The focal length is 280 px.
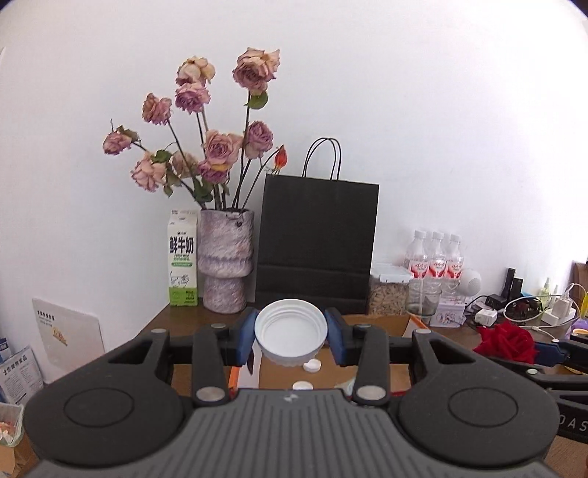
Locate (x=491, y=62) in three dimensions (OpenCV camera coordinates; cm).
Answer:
(68.8, -63.5, 59.4)

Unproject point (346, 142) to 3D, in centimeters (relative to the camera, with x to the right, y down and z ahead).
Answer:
(13.9, -26.6, 66.0)

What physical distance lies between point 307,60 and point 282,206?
1.387 feet

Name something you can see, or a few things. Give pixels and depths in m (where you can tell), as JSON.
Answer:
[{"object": "jar", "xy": [389, 289], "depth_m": 0.611}, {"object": "white plastic lid", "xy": [290, 331], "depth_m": 0.133}, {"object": "milk carton", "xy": [182, 257], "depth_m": 0.613}, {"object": "open cardboard box", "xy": [382, 324]}, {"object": "glass", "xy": [424, 300]}, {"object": "black paper bag", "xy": [317, 242], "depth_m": 0.595}]

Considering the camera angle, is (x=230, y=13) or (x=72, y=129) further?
(x=72, y=129)

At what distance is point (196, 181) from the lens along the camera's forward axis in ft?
1.848

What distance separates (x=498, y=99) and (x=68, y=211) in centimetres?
148.5

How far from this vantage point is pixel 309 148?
66.1cm

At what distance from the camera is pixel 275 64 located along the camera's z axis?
1.233 ft

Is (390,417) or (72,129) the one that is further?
(72,129)

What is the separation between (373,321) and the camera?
0.503 metres

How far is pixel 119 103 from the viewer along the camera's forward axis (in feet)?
2.067

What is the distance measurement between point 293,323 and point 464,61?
0.960 m

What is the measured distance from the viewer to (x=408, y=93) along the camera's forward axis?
2.072 ft

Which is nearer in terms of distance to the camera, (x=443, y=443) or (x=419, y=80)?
(x=443, y=443)

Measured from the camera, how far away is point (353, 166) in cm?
67.1

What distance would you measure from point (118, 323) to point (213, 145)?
26.86 inches

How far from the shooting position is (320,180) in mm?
581
